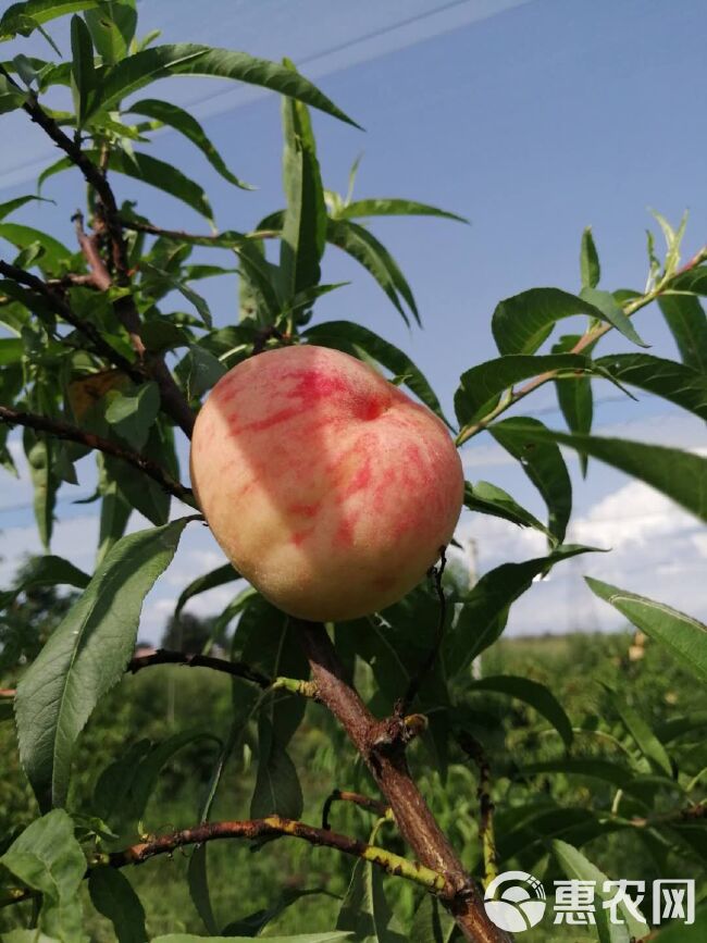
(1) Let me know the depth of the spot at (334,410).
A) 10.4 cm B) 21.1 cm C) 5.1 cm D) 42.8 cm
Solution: D
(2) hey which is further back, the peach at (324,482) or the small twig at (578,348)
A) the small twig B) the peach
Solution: A
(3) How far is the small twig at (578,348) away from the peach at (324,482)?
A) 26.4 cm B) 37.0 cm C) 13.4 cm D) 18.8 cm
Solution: C
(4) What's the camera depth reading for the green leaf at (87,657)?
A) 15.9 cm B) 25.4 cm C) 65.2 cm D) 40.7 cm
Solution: D
